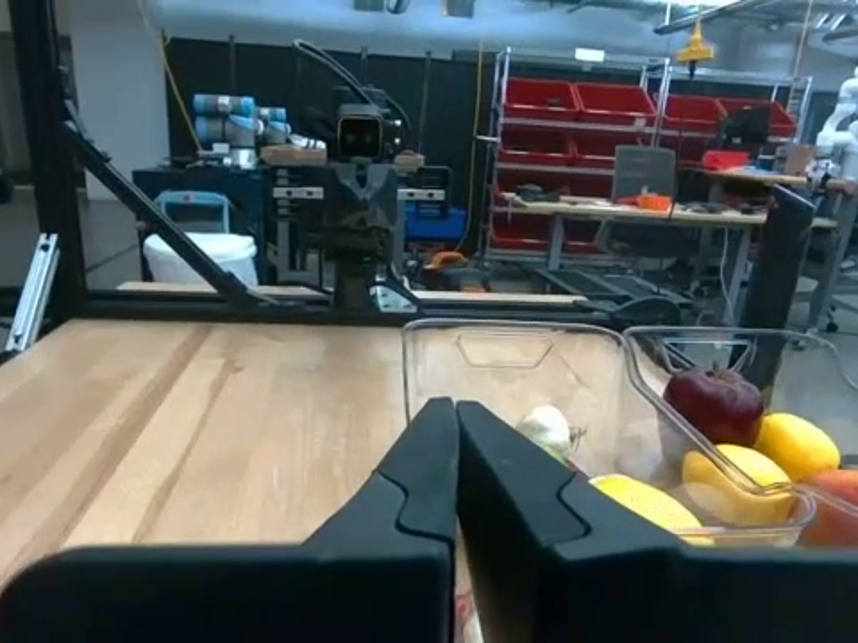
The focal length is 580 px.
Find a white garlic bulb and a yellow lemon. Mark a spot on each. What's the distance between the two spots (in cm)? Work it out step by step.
White garlic bulb: pixel (546, 429), depth: about 43.0 cm
Yellow lemon: pixel (796, 443), depth: about 40.0 cm
Gap in the image plane: about 16.8 cm
Depth gap = 43.0 - 40.0 = 3.0 cm
Distance = sqrt(gap in the image plane^2 + depth gap^2) = sqrt(16.8^2 + 3.0^2) = 17.1 cm
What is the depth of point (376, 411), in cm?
53.6
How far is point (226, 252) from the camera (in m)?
2.100
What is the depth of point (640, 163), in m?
3.504
